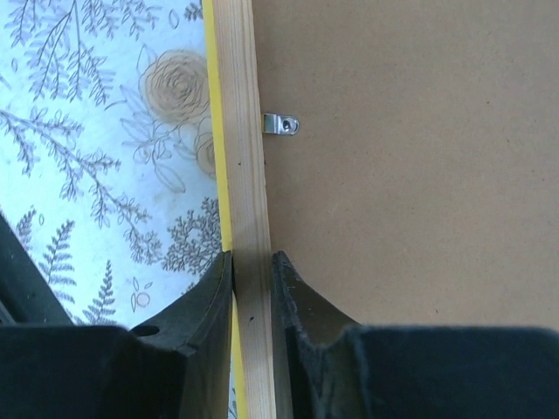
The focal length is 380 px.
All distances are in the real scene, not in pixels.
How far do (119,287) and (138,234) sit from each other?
31 mm

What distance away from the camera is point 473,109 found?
0.18 meters

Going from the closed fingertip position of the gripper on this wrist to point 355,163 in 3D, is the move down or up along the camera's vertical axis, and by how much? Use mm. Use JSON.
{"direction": "up", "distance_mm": 41}

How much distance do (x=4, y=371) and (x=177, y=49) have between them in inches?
7.76

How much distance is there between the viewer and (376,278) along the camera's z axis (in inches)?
7.15

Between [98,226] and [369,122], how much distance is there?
14.6 cm

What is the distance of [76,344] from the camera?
0.104 feet

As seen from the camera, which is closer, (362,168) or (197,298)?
(197,298)

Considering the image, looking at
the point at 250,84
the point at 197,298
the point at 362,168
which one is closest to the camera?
the point at 197,298

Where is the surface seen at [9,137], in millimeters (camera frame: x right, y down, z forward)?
(-139, -37, 184)

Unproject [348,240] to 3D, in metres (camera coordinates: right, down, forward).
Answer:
(0.032, 0.014, 0.177)

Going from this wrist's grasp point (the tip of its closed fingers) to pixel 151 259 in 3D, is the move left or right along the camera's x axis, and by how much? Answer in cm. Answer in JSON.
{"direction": "left", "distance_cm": 5.9}

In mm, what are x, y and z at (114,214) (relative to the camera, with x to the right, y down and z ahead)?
(-88, 3, 196)

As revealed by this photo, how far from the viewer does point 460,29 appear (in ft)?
0.58

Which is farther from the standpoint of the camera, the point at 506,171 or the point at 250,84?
the point at 506,171

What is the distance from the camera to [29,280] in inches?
7.50

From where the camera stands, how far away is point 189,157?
0.662 feet

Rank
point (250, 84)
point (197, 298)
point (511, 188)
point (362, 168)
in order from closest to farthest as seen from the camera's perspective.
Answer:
point (197, 298) < point (250, 84) < point (362, 168) < point (511, 188)

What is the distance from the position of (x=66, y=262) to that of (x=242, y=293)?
0.11 meters

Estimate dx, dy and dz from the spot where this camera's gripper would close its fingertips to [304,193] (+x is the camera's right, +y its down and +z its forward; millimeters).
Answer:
(22, -27, 21)

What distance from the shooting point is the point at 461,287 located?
194 mm

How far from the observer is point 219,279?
10.9 centimetres

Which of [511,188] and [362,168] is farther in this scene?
[511,188]

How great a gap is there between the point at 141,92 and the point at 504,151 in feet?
0.61

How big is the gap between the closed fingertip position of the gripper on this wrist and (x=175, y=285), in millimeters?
76

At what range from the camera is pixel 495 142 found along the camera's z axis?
18.8 cm

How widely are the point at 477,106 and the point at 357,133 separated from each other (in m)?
0.06
